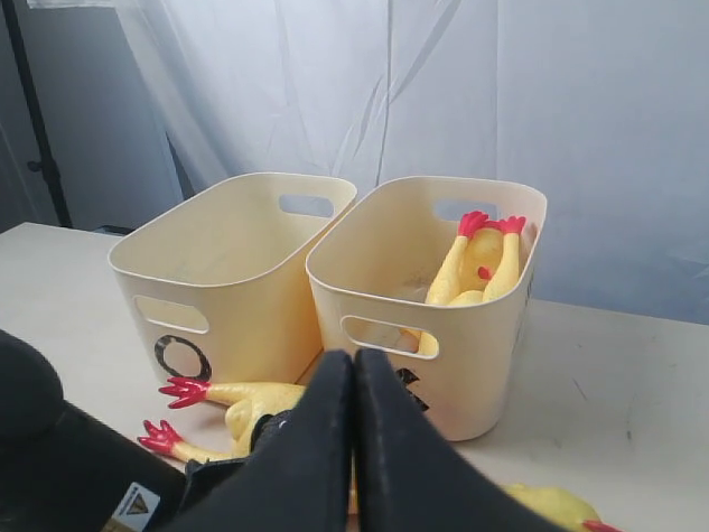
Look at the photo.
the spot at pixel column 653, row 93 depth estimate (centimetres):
58
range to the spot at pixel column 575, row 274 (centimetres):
73
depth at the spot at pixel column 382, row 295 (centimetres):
62
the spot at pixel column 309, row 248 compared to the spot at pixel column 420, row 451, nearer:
spot at pixel column 420, row 451
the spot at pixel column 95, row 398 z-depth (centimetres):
55
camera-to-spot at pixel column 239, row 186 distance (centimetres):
64
